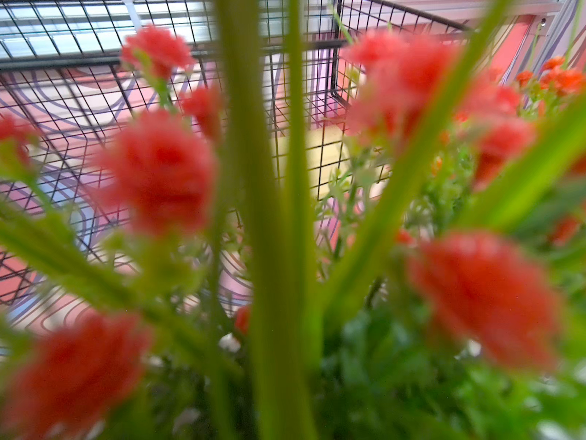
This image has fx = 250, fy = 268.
camera range gap the spot at (551,53) over the spot at (256,212) (inches):
13.3
lens-to-spot at (527,37) distance (inches):
14.9
spatial distance the spot at (527,37) to the spot at (570,48) (inches):
2.5
the spot at (132,406) camera depth (inches):
2.4
the spot at (246,26)-to-spot at (570,48) depth gap (inches):
12.7
the spot at (260,44) / the spot at (551,53) distance (inches):
24.0
sensor-to-spot at (260,44) distance (inches):
1.7
